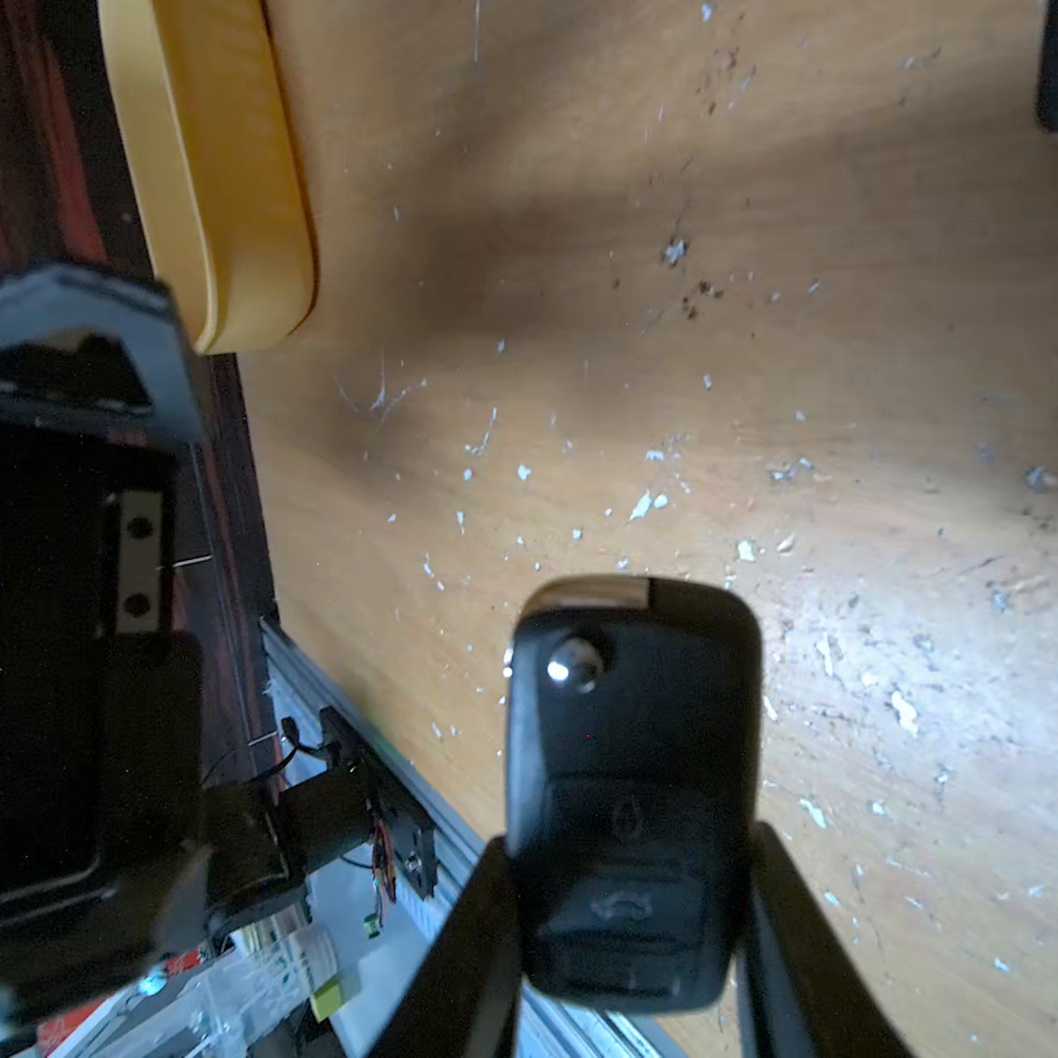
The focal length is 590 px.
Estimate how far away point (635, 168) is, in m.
0.19
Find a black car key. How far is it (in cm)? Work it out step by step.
Location: (637, 655)
Edge pixels: (628, 1010), (636, 577)
Size in pixels = √((636 - 628)² + (1010 - 577)²) = 433 px
True size ≈ 5.5 cm
Depth = focal length · true size / size in pixels = 590 · 5.5 / 433 = 7.5 cm
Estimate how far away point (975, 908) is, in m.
0.16
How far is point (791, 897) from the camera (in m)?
0.07
